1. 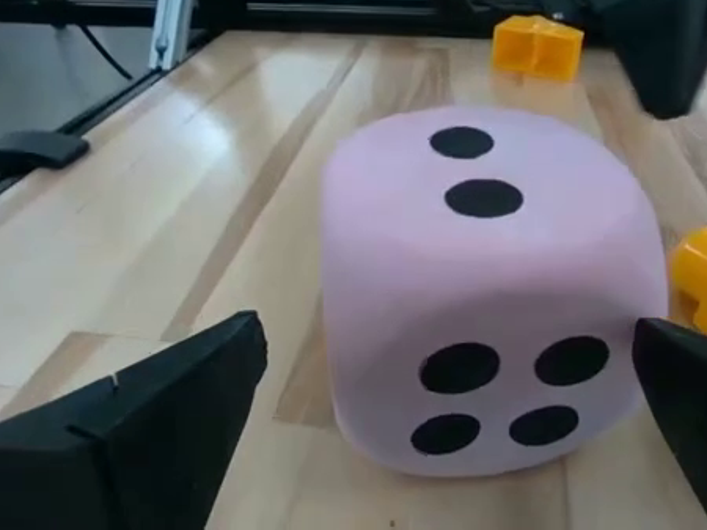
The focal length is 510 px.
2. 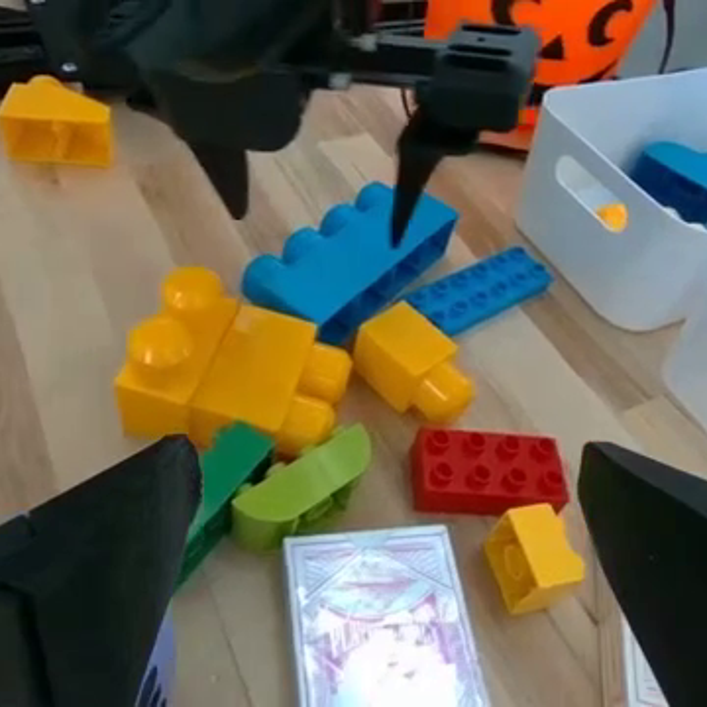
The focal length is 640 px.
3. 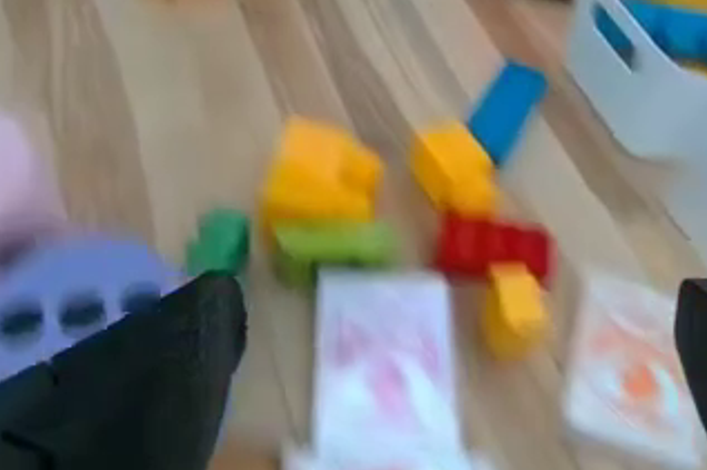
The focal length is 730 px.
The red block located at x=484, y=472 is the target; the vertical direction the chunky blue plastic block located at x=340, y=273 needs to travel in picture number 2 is down.
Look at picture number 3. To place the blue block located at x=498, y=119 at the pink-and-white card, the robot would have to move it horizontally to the left in the image.
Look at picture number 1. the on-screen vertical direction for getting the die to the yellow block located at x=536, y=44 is up
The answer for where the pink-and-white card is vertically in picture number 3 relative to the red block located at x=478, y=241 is down.
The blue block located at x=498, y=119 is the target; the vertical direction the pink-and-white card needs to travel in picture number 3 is up.
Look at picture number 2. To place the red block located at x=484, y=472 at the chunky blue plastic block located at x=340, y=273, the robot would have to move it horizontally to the left in the image.
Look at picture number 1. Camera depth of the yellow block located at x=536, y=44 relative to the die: farther.
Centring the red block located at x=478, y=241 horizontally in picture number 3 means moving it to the left.
